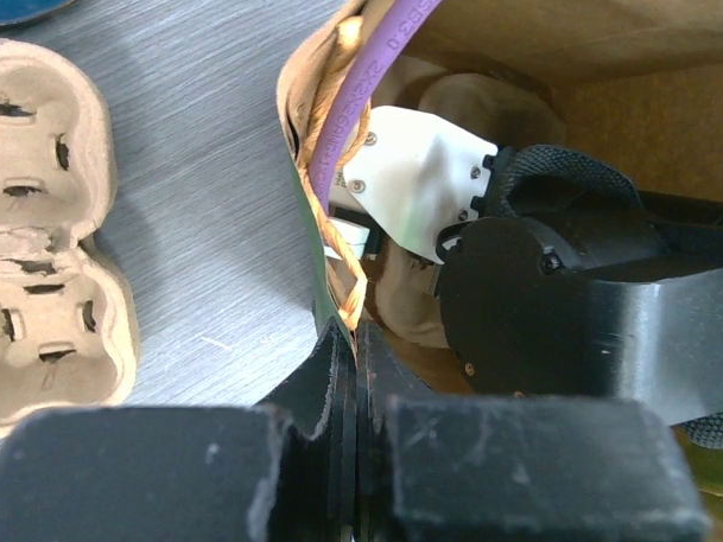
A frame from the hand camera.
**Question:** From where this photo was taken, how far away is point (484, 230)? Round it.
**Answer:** around 5 in

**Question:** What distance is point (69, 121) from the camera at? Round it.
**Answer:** around 10 in

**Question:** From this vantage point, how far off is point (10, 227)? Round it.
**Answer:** around 10 in

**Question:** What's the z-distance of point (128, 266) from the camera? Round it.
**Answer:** around 13 in

